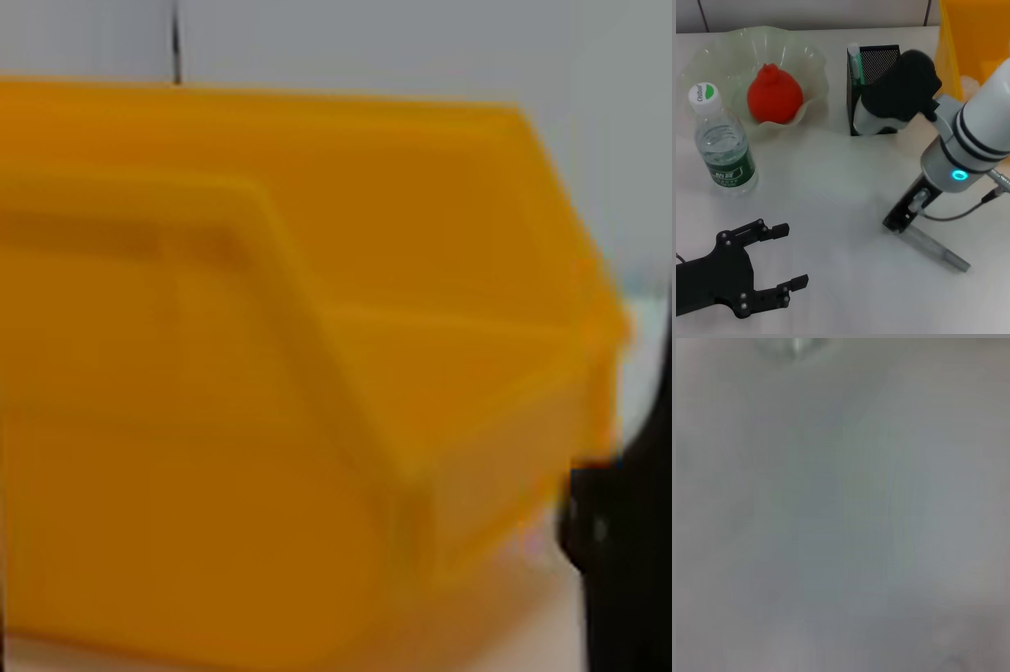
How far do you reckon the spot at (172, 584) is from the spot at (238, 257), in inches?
~3.4 inches
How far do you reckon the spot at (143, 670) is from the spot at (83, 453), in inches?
~2.1 inches
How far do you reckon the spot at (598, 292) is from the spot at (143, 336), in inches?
~5.5 inches
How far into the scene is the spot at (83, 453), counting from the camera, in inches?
~18.8 inches
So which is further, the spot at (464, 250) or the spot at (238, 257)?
the spot at (464, 250)
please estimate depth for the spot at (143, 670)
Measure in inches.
~19.2 inches
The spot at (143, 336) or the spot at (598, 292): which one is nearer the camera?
the spot at (143, 336)
